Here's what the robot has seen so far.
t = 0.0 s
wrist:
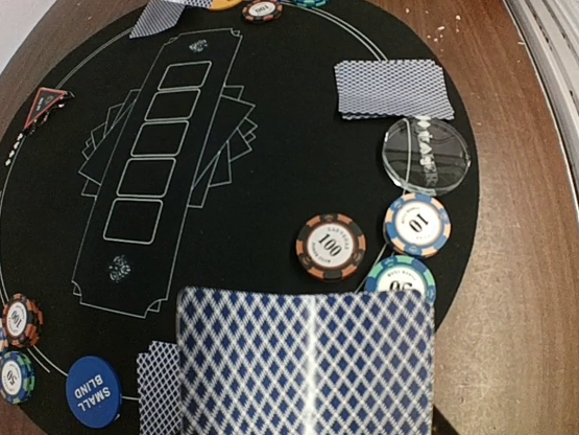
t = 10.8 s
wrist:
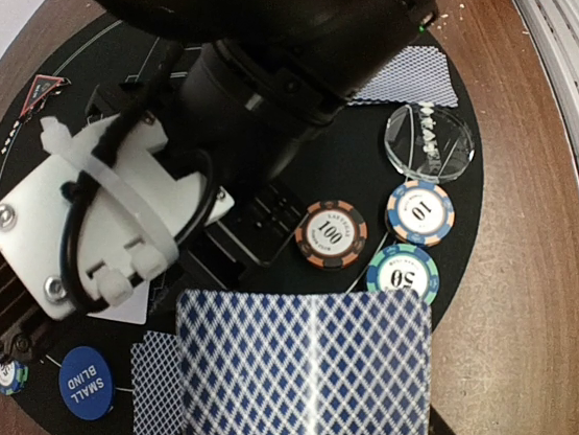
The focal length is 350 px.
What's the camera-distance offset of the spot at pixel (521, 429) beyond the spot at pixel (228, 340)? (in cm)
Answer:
~8.3 cm.
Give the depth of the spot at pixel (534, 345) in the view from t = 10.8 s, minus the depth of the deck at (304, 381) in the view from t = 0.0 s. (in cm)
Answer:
9.5 cm.
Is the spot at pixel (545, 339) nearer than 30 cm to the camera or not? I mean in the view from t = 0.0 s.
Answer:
Yes.
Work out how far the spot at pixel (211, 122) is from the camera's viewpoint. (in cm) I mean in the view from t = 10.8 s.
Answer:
~11.5 cm.
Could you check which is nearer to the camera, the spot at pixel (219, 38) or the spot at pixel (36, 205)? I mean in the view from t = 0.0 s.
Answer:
The spot at pixel (36, 205).
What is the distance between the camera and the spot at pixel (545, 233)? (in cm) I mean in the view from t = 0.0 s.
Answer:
~19.3 cm.
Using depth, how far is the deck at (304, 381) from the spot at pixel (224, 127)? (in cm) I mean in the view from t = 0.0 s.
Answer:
~22.5 cm.
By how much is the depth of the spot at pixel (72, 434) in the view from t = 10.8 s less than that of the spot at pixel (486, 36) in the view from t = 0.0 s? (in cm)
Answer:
9.9 cm.
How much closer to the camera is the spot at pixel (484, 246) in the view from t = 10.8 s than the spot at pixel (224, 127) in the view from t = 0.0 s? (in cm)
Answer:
7.0 cm.
